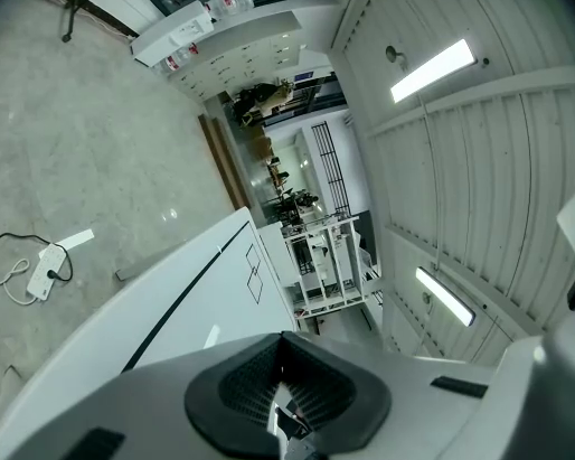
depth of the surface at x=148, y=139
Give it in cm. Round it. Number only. 110
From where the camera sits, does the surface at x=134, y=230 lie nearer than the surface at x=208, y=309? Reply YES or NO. NO
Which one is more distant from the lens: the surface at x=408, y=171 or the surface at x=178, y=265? surface at x=408, y=171
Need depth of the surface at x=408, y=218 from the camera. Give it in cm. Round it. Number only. 249
